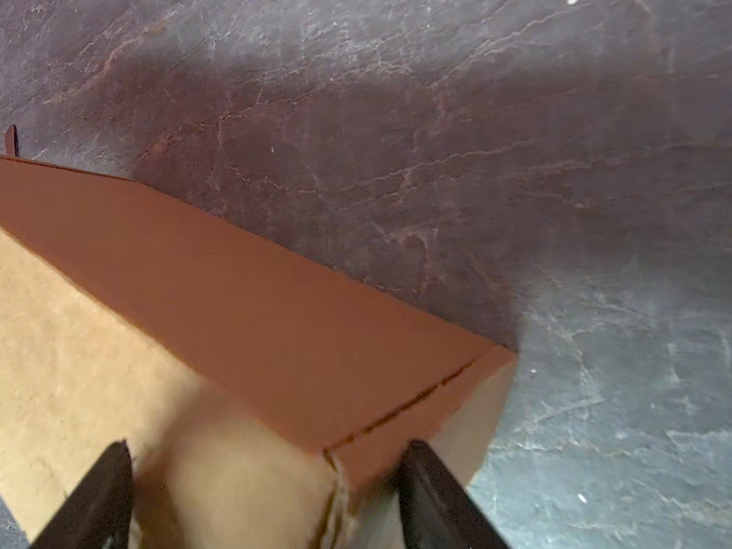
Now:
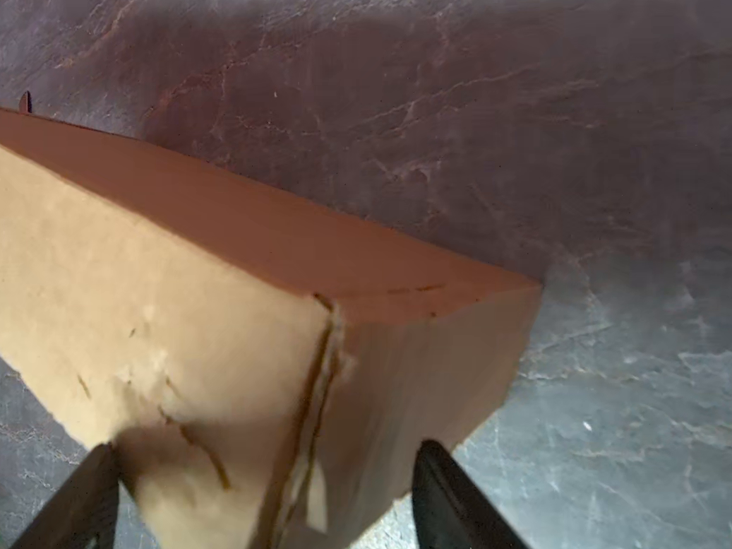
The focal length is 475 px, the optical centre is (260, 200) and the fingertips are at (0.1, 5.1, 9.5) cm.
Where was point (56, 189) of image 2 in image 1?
[65, 293]
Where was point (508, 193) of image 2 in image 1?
[504, 265]
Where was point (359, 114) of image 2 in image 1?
[357, 176]
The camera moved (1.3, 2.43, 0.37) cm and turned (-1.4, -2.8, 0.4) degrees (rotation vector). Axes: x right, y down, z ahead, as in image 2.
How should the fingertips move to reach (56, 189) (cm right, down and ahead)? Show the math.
Match in image 1: (65, 293)
Lens distortion: small
With the camera's turn undone = (65, 293) rotated by (1.4, 2.8, -0.4) degrees = (93, 281)
Shift in y = 281 - 189 = 92 px
Pixels from centre = 281 - 200 = 81 px
Depth = (focal length · move down - pixels from centre · move ahead) / shift = (475 · 2.43 - 81 · 0.37) / 92 = (1154.25 - 29.97) / 92 = 1124.28 / 92 = 12.2 cm
Right of the camera = (x - centre x) · depth / focal length = (56 - 260) · 12.2 / 475 = -5.2 cm
Down from the camera = (y - centre y) · depth / focal length = (189 - 200) · 12.2 / 475 = -0.3 cm
From the fingertips = (right, down, depth) - fingertips = (-5.2, -0.3, 12.2) - (0.1, 5.1, 9.5) = (-5.3, -5.4, 2.7) cm
Would closing now pinch that exact spot? no
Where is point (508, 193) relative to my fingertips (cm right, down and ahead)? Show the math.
Match in image 1: (504, 265)
Lens distortion: small, but non-square pixels can throw off triangulation
Estimated depth ≈ 20.8 cm
Right of the camera = (x - centre x) · depth / focal length = (508 - 260) · 20.8 / 475 = 10.9 cm
Down from the camera = (y - centre y) · depth / focal length = (193 - 200) · 20.8 / 475 = -0.3 cm
From the fingertips = (right, down, depth) - fingertips = (10.9, -0.3, 20.8) - (0.1, 5.1, 9.5) = (10.8, -5.4, 11.3) cm
Would closing now pinch that exact spot? no
